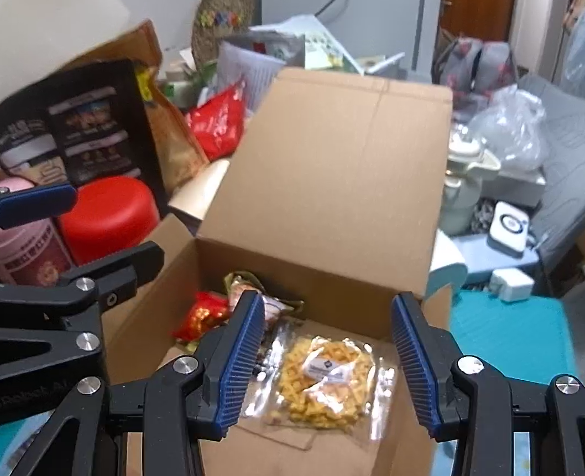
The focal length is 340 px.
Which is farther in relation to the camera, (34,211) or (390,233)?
(390,233)

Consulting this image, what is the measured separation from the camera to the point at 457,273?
1.149 feet

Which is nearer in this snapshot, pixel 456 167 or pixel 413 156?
pixel 413 156

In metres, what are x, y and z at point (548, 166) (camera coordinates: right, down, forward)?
(0.495, -0.130, 0.517)

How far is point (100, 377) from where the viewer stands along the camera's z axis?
84 millimetres

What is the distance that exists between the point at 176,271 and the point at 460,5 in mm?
3815

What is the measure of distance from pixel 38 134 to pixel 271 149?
28.0cm

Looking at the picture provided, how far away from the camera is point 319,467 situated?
0.25m

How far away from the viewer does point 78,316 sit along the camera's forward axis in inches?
3.62

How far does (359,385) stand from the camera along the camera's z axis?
0.28m

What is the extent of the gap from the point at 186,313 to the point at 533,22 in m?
3.46

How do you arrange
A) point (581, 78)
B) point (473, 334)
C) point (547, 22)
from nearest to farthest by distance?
point (473, 334)
point (581, 78)
point (547, 22)

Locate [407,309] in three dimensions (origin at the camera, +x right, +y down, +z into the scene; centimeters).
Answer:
(3.7, 2.4, 10.6)

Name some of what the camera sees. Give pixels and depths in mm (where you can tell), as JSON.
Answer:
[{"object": "red packet", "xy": [202, 315], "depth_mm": 334}, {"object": "clear bag", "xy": [324, 381]}]

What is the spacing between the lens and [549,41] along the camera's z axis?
1857mm

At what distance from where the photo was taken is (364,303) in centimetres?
31.3

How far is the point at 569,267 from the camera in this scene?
2.720 feet

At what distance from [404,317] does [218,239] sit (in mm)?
260
